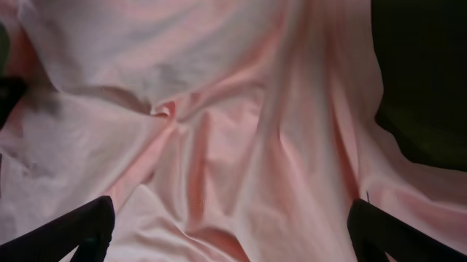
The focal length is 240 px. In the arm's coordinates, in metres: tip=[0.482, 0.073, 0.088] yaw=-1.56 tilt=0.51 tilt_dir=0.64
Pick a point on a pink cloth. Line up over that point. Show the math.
Pink cloth: at (198, 116)
Going straight down, the gripper lands at: (269, 172)
Error right in the image ≈ -0.060 m
Error up in the image ≈ 0.045 m
Image right, in the arm's axes = (cos(yaw), sin(yaw)) = (cos(-1.56), sin(-1.56)) = (0.011, -1.000)
Image up, in the arm's axes = (-sin(yaw), cos(yaw)) = (1.000, 0.011)
Move = error right · image right + error up · image up = -0.060 · (0.011, -1.000) + 0.045 · (1.000, 0.011) = (0.044, 0.060) m
Goal = tip + move = (0.482, 0.073) + (0.044, 0.060) = (0.526, 0.133) m
Distance to move = √(0.044² + 0.060²) = 0.074 m
Lined up before moving (within 0.02 m)? 0.074 ≥ 0.02, so no
